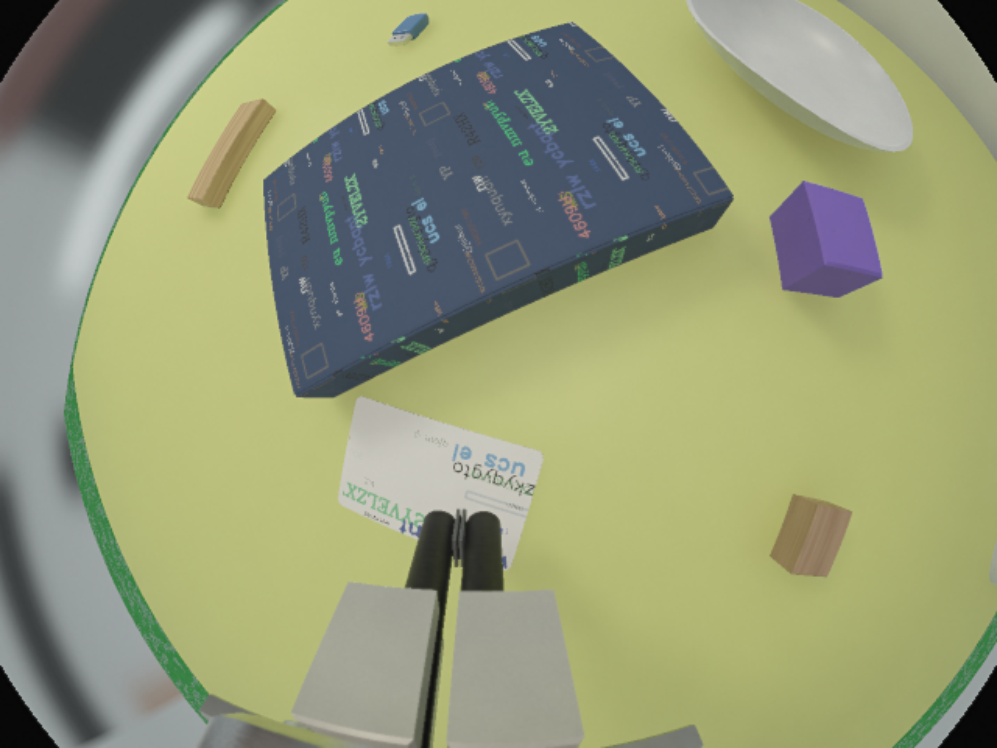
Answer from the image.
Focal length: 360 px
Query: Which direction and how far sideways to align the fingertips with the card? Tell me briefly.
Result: 1.3 cm left to line up with the card.
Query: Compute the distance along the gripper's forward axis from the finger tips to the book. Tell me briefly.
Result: Looks like 2.4 cm.
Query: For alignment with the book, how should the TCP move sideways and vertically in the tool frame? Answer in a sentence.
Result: Go 0.4 cm right and 11.2 cm up.
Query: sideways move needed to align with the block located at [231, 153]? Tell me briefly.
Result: About 18.5 cm left, I think.
